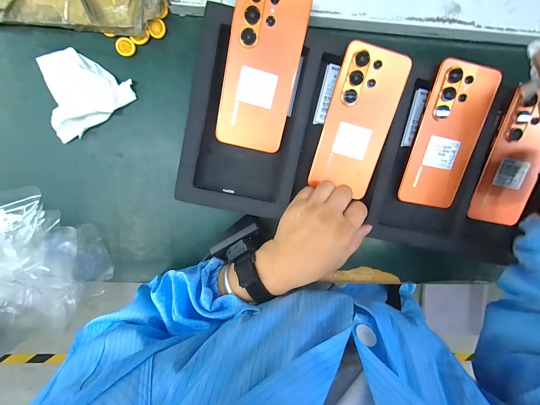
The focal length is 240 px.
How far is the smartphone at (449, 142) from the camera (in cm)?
30.0
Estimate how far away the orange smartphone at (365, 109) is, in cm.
28.8
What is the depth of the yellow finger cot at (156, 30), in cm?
28.5
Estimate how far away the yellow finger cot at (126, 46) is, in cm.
28.6
